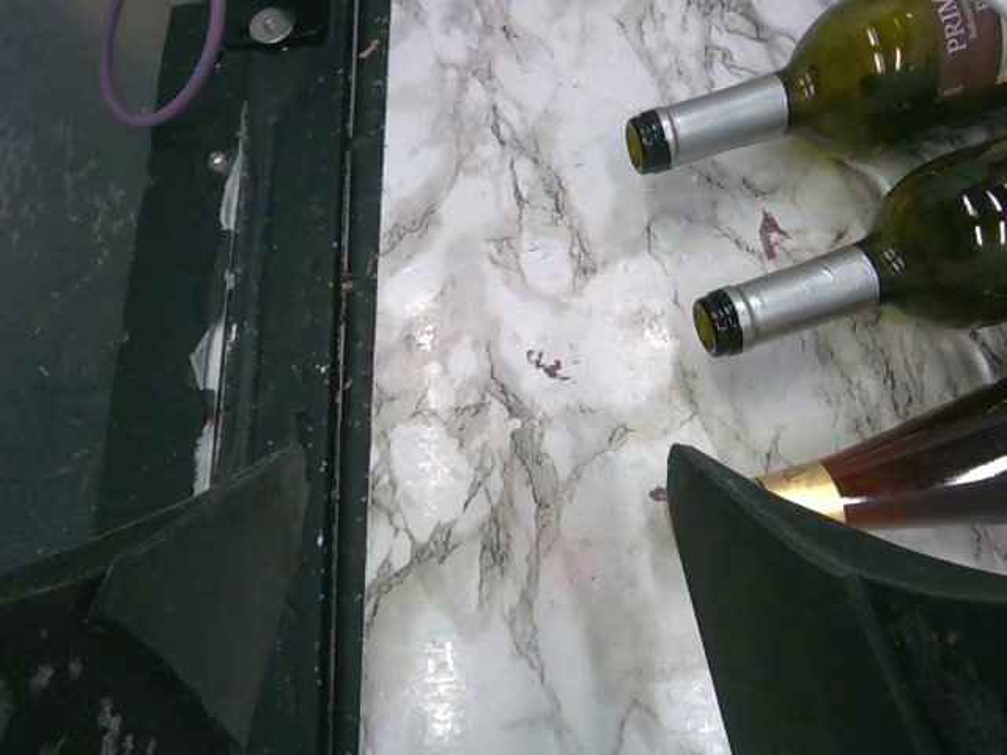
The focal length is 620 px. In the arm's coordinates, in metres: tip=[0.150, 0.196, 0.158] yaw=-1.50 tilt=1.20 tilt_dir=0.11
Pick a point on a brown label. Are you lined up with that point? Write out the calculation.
Brown label: pixel (970, 27)
Spot straight below the gripper: (529, 525)
Gap right in the image ≈ 0.192 m
Gap up in the image ≈ 0.186 m
Image right, in the arm's axes = (cos(yaw), sin(yaw)) = (cos(-1.50), sin(-1.50)) = (0.071, -0.997)
Image up, in the arm's axes = (-sin(yaw), cos(yaw)) = (0.997, 0.071)
Move = gap right × image right + gap up × image up = 0.192 × (0.071, -0.997) + 0.186 × (0.997, 0.071) = (0.199, -0.178) m
Target = tip + move = (0.150, 0.196) + (0.199, -0.178) = (0.349, 0.018) m
Distance to move = √(0.199² + (-0.178)²) = 0.267 m
Lined up (within 0.02 m)? 0.267 ≥ 0.02, so no
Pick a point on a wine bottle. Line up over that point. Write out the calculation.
Wine bottle: pixel (886, 74)
Spot straight below the gripper: (529, 525)
Gap right in the image ≈ 0.163 m
Gap up in the image ≈ 0.177 m
Image right, in the arm's axes = (cos(yaw), sin(yaw)) = (cos(-1.50), sin(-1.50)) = (0.071, -0.997)
Image up, in the arm's axes = (-sin(yaw), cos(yaw)) = (0.997, 0.071)
Move = gap right × image right + gap up × image up = 0.163 × (0.071, -0.997) + 0.177 × (0.997, 0.071) = (0.188, -0.150) m
Target = tip + move = (0.150, 0.196) + (0.188, -0.150) = (0.338, 0.046) m
Distance to move = √(0.188² + (-0.150)²) = 0.241 m
Lined up before the move (within 0.02 m)? 0.241 ≥ 0.02, so no
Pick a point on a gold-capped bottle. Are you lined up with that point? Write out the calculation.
Gold-capped bottle: pixel (935, 471)
Spot straight below the gripper: (529, 525)
Gap right in the image ≈ 0.155 m
Gap up in the image ≈ 0.009 m
Image right, in the arm's axes = (cos(yaw), sin(yaw)) = (cos(-1.50), sin(-1.50)) = (0.071, -0.997)
Image up, in the arm's axes = (-sin(yaw), cos(yaw)) = (0.997, 0.071)
Move = gap right × image right + gap up × image up = 0.155 × (0.071, -0.997) + 0.009 × (0.997, 0.071) = (0.020, -0.154) m
Target = tip + move = (0.150, 0.196) + (0.020, -0.154) = (0.170, 0.042) m
Distance to move = √(0.020² + (-0.154)²) = 0.155 m
Lined up (within 0.02 m)? 0.155 ≥ 0.02, so no
